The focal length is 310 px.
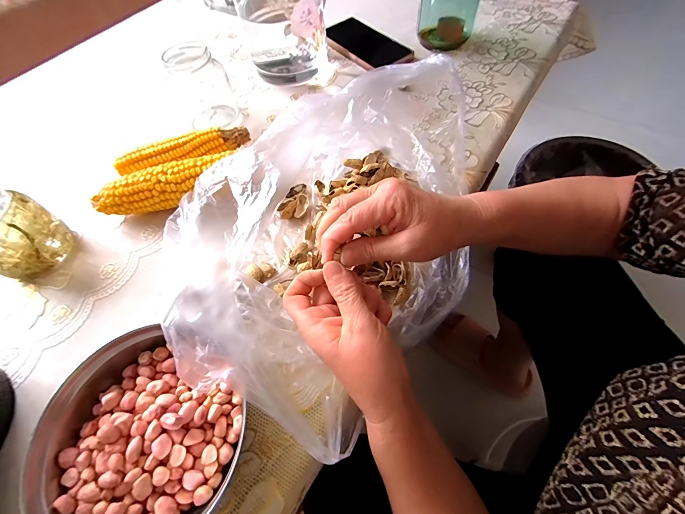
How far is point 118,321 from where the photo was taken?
0.974ft

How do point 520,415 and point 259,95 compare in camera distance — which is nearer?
point 259,95

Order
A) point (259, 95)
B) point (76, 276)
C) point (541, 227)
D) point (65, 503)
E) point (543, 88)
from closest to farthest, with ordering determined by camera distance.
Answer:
1. point (65, 503)
2. point (541, 227)
3. point (76, 276)
4. point (259, 95)
5. point (543, 88)

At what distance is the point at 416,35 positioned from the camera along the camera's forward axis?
20.63 inches

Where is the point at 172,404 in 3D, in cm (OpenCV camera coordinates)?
(-12.5, 10.9, 23.1)

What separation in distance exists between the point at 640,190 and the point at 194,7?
851 millimetres

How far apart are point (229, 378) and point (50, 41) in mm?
1527

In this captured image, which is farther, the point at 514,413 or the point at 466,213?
the point at 514,413

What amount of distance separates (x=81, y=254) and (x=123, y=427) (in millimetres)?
223

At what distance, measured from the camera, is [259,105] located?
18.56 inches

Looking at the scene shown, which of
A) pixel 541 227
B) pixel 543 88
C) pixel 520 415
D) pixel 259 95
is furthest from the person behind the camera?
pixel 543 88

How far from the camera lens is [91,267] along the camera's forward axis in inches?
13.31

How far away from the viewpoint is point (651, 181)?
26.4 centimetres

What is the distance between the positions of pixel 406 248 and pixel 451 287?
0.109 metres

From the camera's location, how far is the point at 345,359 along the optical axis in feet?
0.681

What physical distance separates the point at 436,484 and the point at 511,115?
0.439m

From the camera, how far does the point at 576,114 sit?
1.322m

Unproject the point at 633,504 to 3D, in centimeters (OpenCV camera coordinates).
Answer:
(17.6, 14.9, 18.9)

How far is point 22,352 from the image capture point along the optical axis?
29.4 centimetres

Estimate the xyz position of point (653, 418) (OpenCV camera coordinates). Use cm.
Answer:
(20.5, 10.6, 20.7)

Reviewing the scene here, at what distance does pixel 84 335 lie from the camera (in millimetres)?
296

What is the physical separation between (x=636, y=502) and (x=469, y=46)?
1.963 ft

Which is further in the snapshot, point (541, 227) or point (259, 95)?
point (259, 95)
